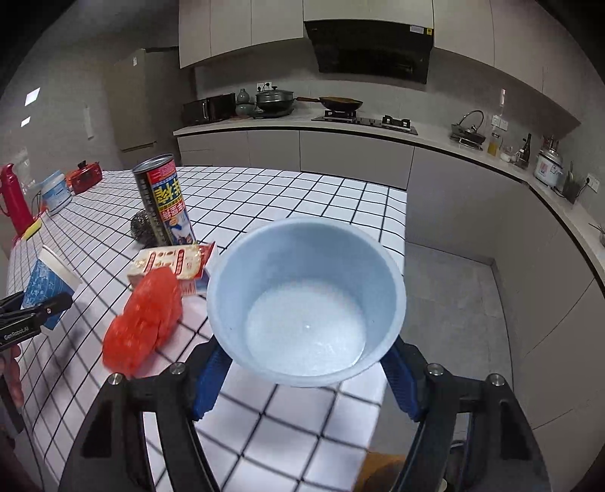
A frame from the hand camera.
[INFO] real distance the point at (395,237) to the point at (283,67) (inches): 82.4
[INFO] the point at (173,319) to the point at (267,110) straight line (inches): 75.4
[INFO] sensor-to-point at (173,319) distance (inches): 7.2
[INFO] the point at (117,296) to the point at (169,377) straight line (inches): 9.6
